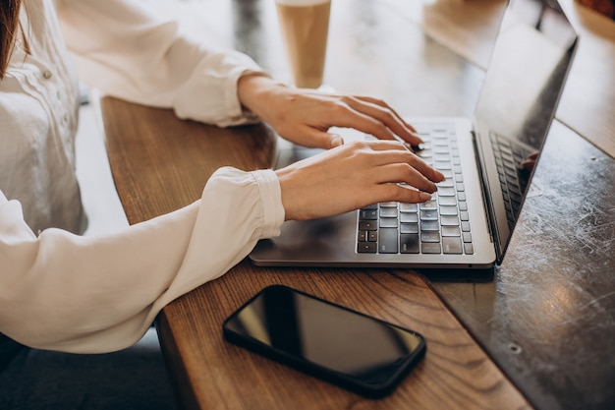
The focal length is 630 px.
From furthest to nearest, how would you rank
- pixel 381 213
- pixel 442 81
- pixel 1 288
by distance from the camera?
pixel 442 81, pixel 381 213, pixel 1 288

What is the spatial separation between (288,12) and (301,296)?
542 mm

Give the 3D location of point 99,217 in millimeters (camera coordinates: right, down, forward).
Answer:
(-429, 26, 1292)

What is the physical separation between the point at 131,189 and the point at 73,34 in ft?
1.31

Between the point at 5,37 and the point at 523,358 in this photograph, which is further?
the point at 5,37

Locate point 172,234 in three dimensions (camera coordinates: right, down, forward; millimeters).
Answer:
(-138, 30, 637)

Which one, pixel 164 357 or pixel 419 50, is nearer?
pixel 164 357

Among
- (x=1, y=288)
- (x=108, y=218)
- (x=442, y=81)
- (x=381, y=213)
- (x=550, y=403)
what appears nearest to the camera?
(x=550, y=403)

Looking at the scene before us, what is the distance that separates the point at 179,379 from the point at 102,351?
0.11 meters

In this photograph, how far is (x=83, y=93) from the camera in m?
1.56

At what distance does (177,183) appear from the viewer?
2.65 ft

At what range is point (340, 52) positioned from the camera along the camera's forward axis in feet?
3.92

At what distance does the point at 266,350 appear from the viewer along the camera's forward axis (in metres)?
0.54

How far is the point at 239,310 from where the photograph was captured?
0.58 metres

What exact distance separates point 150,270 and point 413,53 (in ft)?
2.47

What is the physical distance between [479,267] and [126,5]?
0.71 m

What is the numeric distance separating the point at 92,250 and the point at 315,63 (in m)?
0.55

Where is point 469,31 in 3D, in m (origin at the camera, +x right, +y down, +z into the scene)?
(0.33, -0.35, 1.26)

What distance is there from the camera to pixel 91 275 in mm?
607

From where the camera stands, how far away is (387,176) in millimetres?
684

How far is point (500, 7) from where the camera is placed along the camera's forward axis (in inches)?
54.4

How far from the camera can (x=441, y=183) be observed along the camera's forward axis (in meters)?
0.77
